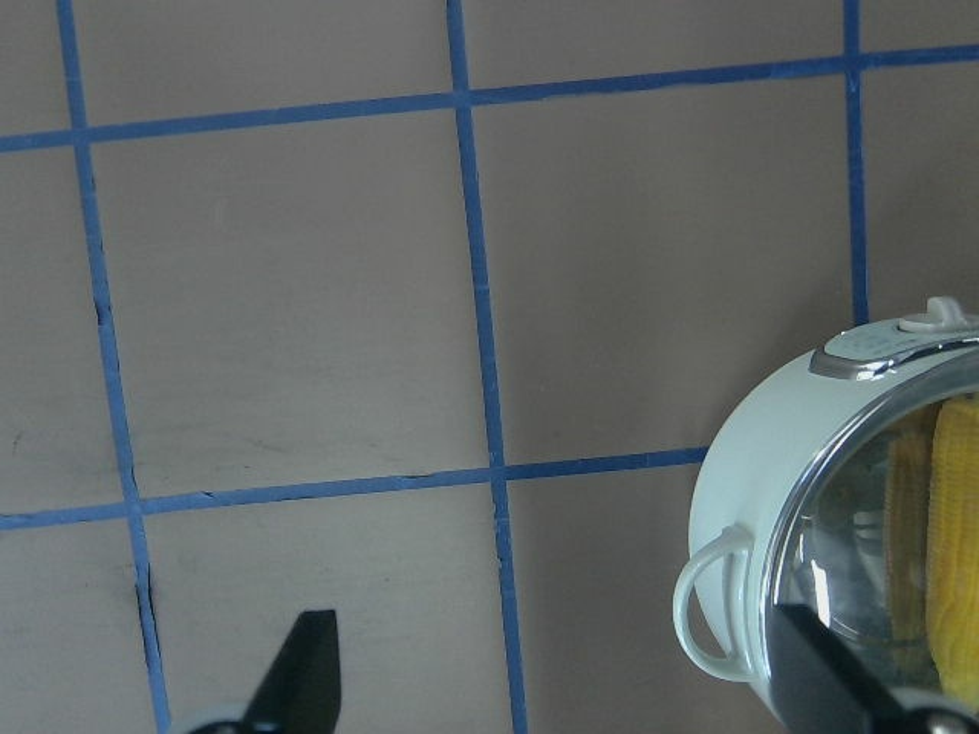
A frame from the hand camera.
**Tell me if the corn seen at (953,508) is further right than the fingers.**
yep

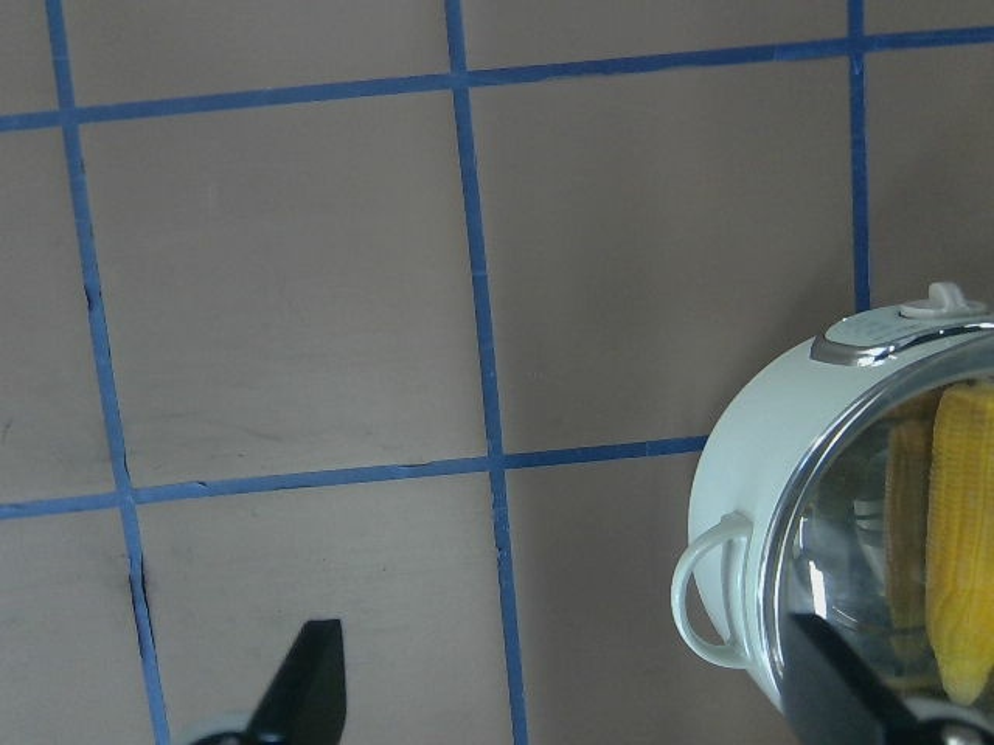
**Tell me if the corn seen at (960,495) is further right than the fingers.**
yep

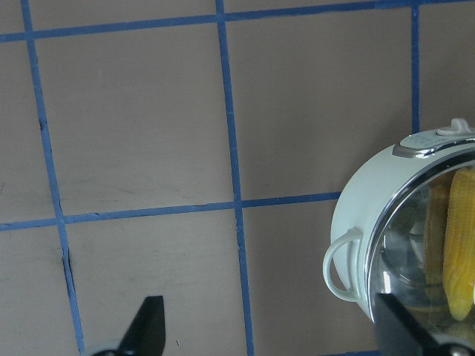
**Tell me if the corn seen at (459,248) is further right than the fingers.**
yep

